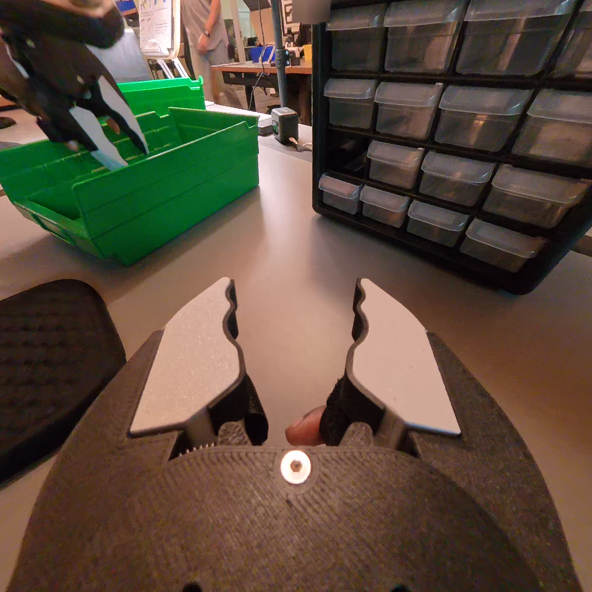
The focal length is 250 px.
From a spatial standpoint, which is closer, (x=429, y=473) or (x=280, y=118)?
(x=429, y=473)

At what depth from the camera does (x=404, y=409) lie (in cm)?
6.5

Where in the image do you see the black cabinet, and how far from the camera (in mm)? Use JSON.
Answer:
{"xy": [317, 128], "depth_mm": 281}

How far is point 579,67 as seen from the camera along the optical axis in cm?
14.9

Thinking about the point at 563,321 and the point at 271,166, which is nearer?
the point at 563,321

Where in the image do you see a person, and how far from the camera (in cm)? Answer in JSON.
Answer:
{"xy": [205, 35], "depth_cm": 271.5}

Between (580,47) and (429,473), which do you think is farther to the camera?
(580,47)

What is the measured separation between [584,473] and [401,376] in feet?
0.580

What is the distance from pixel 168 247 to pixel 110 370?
0.606 ft

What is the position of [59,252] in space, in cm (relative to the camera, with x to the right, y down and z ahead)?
(-31.7, -5.9, 33.3)

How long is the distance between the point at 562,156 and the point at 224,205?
375mm

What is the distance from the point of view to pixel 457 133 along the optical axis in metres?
0.209

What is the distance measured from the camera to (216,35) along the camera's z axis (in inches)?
109.54

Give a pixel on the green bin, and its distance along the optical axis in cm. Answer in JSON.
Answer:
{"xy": [166, 205], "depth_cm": 30.8}

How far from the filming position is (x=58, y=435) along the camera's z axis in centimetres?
16.9

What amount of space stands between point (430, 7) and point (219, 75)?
4.277 meters

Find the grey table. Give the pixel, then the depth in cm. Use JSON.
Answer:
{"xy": [288, 243], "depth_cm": 32.2}

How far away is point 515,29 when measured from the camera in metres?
0.157

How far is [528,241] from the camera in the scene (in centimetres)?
20.9

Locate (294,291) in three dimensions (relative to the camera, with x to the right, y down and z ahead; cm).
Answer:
(-0.2, -0.4, 26.2)

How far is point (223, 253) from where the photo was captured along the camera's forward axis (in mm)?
315
